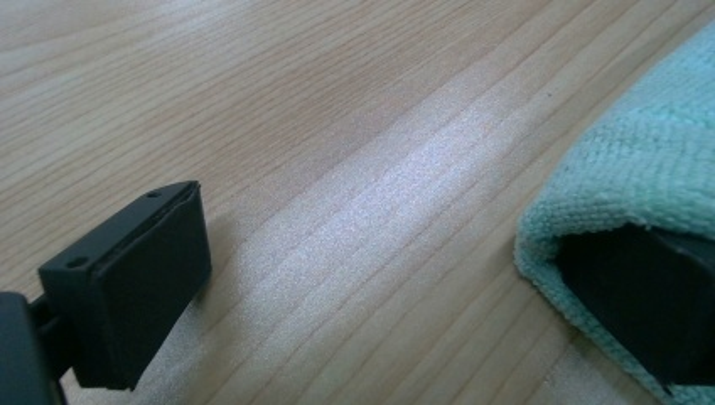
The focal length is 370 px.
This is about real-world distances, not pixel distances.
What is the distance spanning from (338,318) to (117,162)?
0.257 feet

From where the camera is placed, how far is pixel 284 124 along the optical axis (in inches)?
4.42

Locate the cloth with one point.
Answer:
[658,169]

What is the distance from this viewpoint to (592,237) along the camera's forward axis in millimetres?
74

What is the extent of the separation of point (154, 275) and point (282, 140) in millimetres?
55

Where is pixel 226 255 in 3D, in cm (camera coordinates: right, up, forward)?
(-3.5, -1.4, 9.7)

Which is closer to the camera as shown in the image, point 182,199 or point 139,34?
point 182,199

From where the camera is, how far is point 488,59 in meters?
0.12

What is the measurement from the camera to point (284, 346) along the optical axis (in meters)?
0.09

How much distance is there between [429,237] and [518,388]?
0.138ft

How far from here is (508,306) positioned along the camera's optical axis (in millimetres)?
94

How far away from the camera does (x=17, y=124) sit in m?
0.11

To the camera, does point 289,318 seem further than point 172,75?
No

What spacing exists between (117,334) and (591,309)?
9.0 cm

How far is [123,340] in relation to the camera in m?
0.06

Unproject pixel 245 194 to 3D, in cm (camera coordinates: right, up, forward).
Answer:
(-3.2, 0.2, 10.4)

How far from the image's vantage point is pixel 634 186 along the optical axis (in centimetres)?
6.2

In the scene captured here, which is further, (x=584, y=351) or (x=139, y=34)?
(x=139, y=34)
